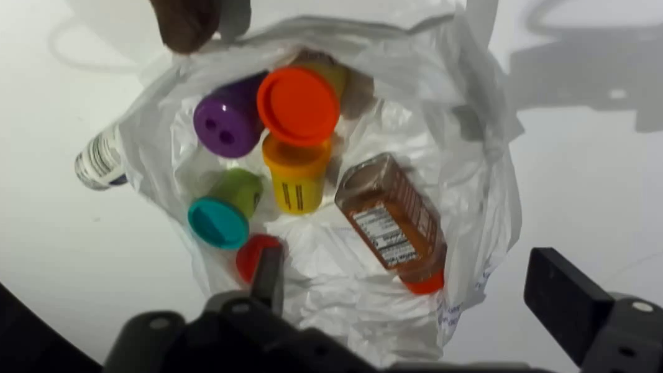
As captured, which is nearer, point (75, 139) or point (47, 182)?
point (75, 139)

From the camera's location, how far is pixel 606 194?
1.042 feet

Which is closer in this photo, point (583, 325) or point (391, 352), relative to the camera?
point (583, 325)

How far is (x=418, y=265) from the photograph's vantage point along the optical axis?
34.4 cm

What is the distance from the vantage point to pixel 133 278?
564mm

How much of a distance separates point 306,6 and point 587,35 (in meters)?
0.166

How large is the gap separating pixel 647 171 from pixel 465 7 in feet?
0.528

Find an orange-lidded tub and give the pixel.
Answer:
(298, 106)

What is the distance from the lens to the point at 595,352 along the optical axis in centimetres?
9.1

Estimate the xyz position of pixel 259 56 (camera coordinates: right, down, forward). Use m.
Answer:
(-0.044, -0.079, 0.279)

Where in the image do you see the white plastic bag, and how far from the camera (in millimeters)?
(468, 86), 266 millimeters

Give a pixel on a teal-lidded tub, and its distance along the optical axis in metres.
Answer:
(219, 221), 0.369 metres

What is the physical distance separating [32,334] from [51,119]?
4.300ft

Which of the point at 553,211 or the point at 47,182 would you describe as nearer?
the point at 553,211

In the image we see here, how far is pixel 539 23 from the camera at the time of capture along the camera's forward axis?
0.265 metres

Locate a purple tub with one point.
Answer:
(227,125)

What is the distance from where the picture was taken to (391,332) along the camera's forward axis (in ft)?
1.236

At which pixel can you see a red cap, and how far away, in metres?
(424, 283), 0.356 metres

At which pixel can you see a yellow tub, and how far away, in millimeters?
(298,188), 333 millimeters

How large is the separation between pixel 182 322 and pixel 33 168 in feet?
1.552

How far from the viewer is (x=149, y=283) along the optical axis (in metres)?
0.559

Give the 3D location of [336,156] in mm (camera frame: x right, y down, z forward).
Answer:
(4, -23, 354)

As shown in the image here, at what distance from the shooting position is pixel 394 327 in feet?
1.252
